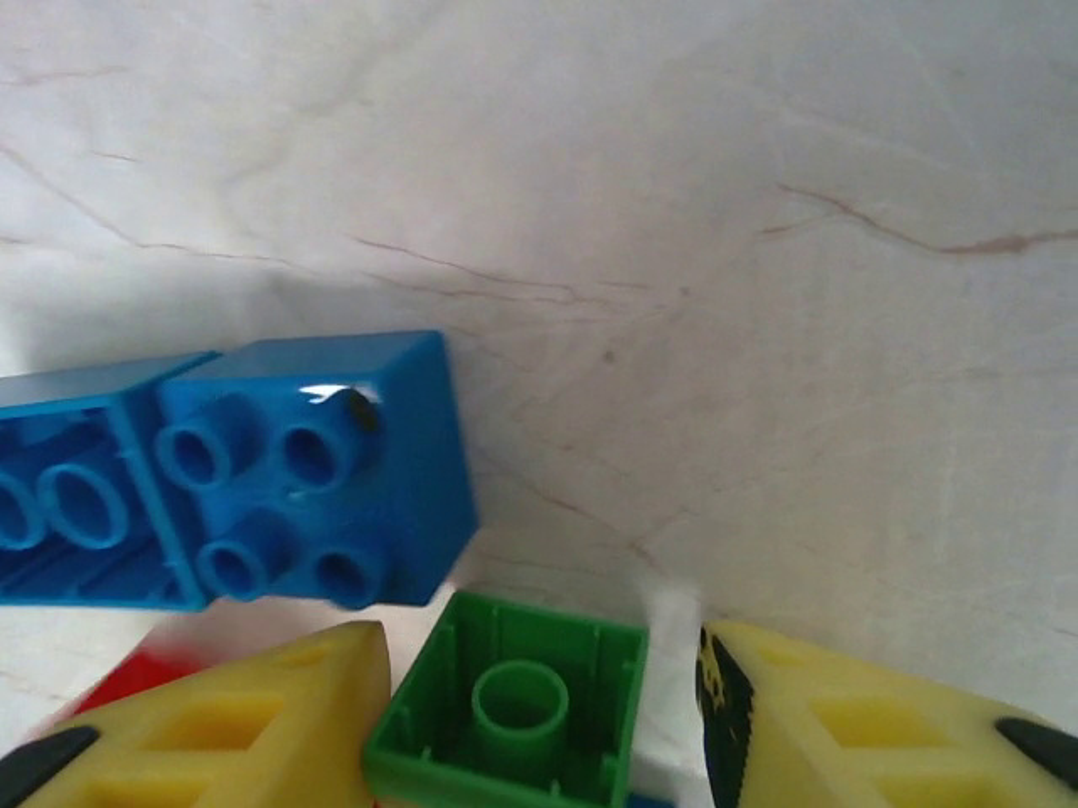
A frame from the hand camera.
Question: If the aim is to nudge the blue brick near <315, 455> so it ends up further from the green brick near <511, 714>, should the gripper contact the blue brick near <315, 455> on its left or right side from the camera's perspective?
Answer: right

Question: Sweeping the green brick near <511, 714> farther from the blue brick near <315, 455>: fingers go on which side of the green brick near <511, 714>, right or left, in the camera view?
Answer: left

